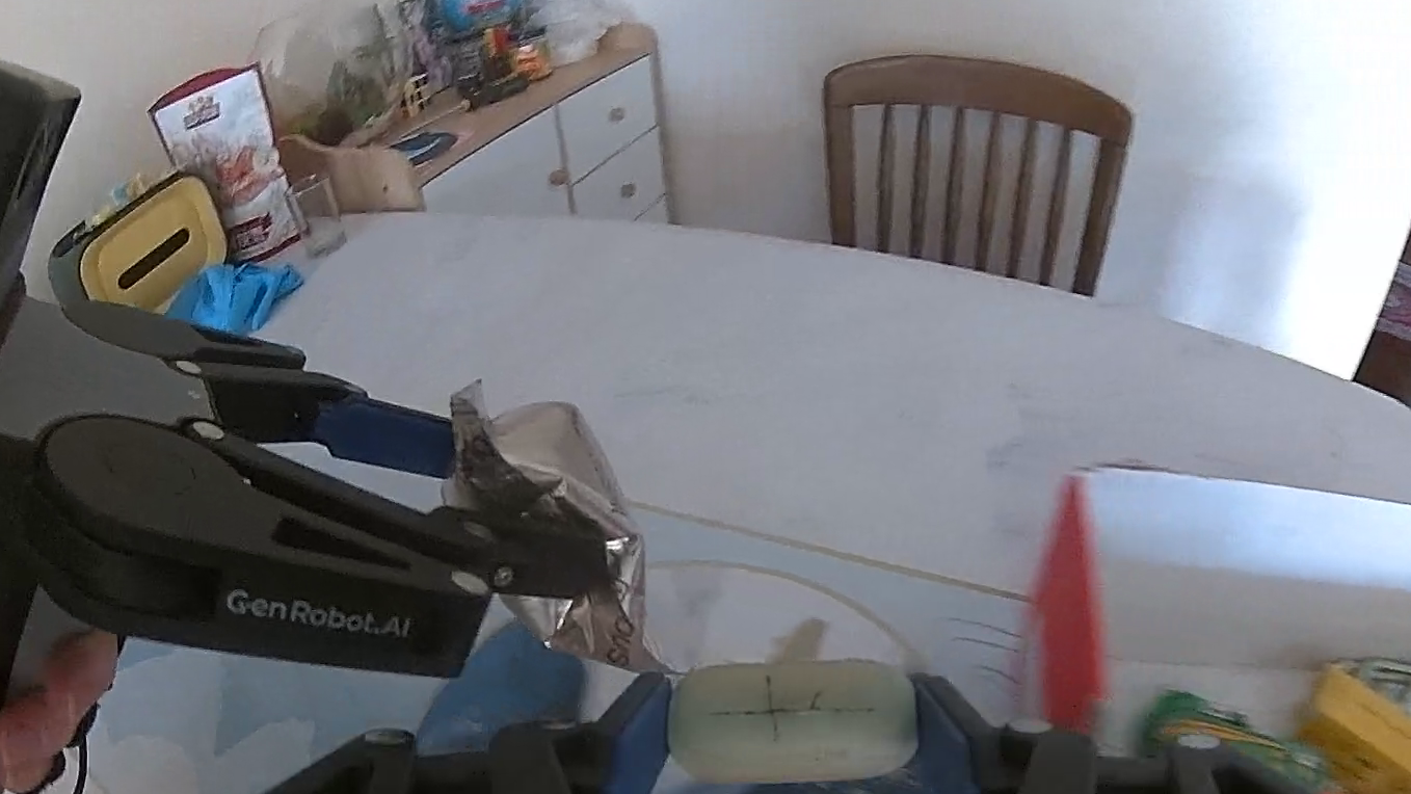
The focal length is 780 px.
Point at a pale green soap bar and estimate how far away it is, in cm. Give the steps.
Position in the image: (794, 719)
Edges: (790, 662), (794, 781)
Apparent span = √((794 - 790)² + (781 - 662)²) = 119 px
True span ≈ 2.2 cm
Distance = focal length × true span / apparent span = 780 × 2.2 / 119 = 14.4 cm
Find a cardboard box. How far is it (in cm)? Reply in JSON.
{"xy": [1227, 592], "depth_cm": 28.7}
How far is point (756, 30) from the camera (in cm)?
107.0
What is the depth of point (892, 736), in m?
0.133
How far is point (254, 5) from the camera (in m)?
0.677
